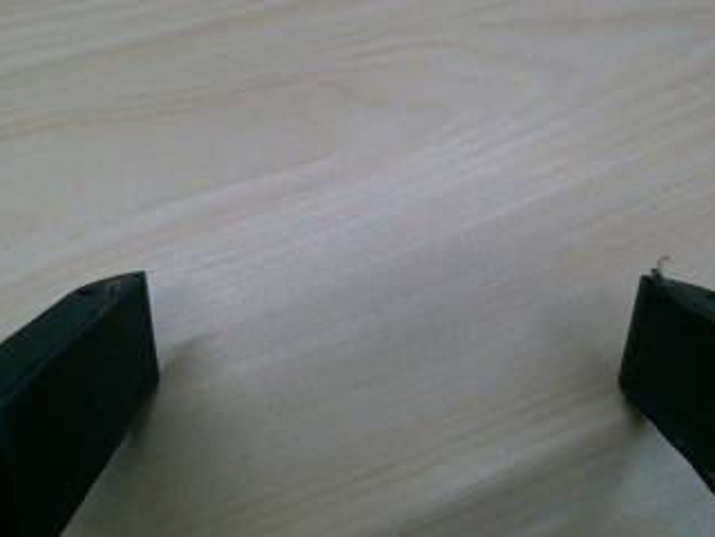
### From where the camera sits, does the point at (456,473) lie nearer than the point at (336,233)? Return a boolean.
true

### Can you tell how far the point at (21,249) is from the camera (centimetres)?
about 11.1 cm

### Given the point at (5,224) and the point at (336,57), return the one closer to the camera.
the point at (5,224)

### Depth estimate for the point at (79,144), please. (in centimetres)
about 12.5 cm

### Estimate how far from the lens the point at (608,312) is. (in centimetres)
about 10.6 cm

